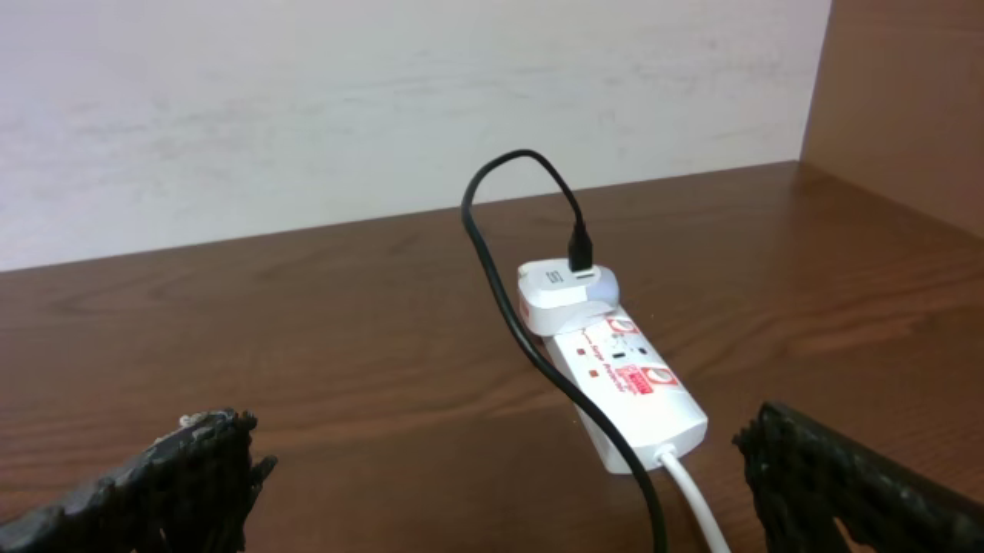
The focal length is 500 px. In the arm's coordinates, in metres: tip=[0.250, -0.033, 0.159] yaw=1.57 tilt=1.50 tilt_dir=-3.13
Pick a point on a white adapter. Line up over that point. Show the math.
White adapter: at (569, 298)
Where the gripper would land: below the image
Offset right in the image ≈ 0.044 m
Offset up in the image ≈ 0.222 m
Image right, in the arm's axes = (cos(yaw), sin(yaw)) = (cos(1.57), sin(1.57)) = (0.001, 1.000)
Image up, in the arm's axes = (-sin(yaw), cos(yaw)) = (-1.000, 0.001)
Move = offset right × image right + offset up × image up = 0.044 × (0.001, 1.000) + 0.222 × (-1.000, 0.001) = (-0.222, 0.044) m
Goal = tip + move = (0.250, -0.033) + (-0.222, 0.044) = (0.028, 0.011) m
Length of the move = √((-0.222)² + 0.044²) = 0.226 m
Lined up to begin with (within 0.02 m)? 0.226 ≥ 0.02, so no
